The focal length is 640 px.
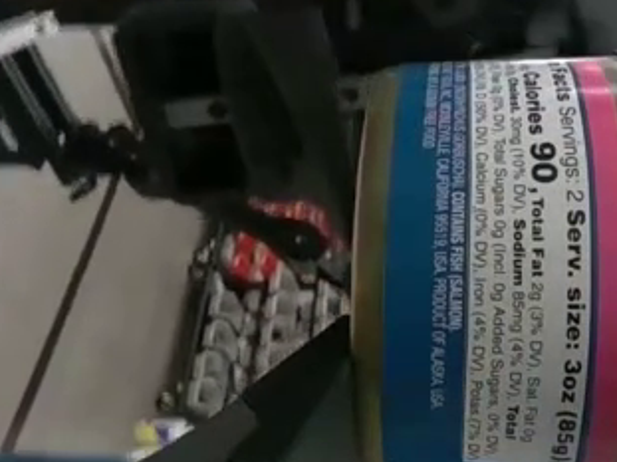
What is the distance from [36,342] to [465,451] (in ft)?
8.451

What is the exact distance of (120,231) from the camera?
10.035 feet

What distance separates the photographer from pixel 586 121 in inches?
3.26

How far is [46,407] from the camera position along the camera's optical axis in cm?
249.3

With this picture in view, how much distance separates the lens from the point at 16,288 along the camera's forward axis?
234.9cm

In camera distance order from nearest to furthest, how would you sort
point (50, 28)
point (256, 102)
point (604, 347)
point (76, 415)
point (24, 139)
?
1. point (604, 347)
2. point (256, 102)
3. point (50, 28)
4. point (24, 139)
5. point (76, 415)

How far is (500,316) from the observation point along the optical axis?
79mm

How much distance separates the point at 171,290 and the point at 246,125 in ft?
11.502

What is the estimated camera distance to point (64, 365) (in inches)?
102.66

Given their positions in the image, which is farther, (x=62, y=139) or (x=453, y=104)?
(x=62, y=139)

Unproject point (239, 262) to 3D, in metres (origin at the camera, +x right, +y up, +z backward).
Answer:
(-0.384, -0.187, -3.921)

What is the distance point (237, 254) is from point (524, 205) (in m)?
3.902

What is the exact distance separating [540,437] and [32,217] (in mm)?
2547

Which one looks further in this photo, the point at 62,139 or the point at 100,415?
the point at 100,415

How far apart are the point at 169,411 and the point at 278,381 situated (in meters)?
3.479

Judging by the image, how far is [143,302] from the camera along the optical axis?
3264 millimetres

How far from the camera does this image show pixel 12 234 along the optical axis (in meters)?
2.342

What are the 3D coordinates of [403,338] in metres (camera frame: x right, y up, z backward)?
(0.012, -0.014, -0.083)

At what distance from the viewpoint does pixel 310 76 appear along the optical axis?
162 millimetres

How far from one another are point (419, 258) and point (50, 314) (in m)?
2.637

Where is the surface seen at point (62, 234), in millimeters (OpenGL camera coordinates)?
(-900, -16, -2631)

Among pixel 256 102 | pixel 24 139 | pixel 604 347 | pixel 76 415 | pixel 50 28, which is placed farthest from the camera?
pixel 76 415
